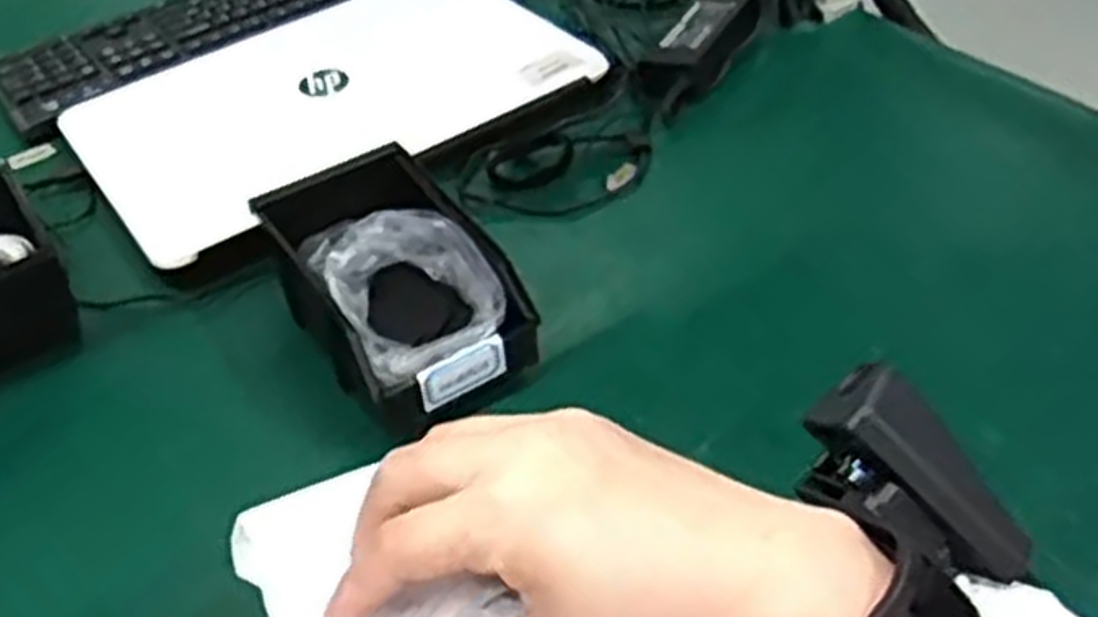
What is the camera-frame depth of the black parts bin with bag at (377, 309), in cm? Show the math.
Edge pixels: (334, 166), (472, 412)
Actual span across the view: about 16.8 cm
Apparent span = sqrt((472 - 334)^2 + (412 - 166)^2) = 282 px
Focal length: about 1130 px
Distance from the camera = focal length * actual span / apparent span = 1130 * 16.8 / 282 = 67.3 cm
